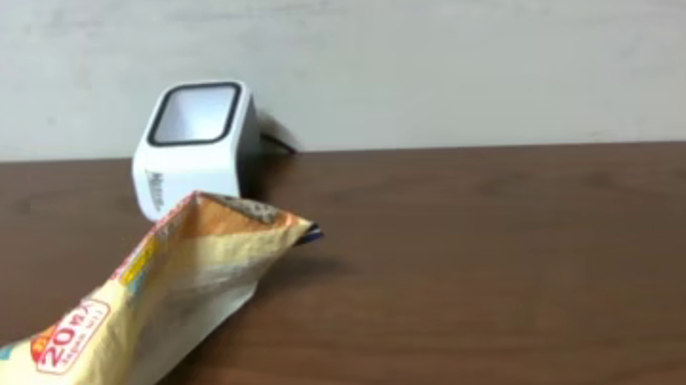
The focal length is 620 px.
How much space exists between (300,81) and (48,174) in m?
0.29

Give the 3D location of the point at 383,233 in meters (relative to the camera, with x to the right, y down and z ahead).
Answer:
(0.033, 0.032, 0.478)

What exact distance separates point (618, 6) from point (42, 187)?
57.2 cm

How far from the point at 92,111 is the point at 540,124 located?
46.0cm

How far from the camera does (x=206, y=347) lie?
1.253ft

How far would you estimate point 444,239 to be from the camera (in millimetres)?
459

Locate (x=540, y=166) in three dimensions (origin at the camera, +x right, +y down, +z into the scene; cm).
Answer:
(17.8, -2.3, 54.8)

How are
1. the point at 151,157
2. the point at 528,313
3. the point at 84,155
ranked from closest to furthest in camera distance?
the point at 528,313 < the point at 151,157 < the point at 84,155

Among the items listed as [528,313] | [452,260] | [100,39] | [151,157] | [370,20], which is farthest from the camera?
[100,39]

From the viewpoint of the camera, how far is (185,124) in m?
0.54

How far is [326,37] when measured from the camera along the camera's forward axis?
59.2cm

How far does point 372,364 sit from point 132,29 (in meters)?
0.43

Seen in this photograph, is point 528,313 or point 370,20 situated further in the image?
point 370,20

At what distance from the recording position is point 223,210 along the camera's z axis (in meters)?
0.36

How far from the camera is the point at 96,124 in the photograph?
2.238 ft

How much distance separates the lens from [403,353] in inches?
13.93

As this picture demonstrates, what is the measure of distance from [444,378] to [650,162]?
1.048 ft

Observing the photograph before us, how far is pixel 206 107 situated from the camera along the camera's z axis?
0.55 meters

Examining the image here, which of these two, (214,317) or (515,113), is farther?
(515,113)

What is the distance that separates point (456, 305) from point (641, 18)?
32.7 cm

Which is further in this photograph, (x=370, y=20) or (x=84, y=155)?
(x=84, y=155)

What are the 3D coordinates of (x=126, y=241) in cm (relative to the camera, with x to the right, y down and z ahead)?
(-17.6, 4.1, 52.1)

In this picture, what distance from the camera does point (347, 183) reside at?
0.56 meters
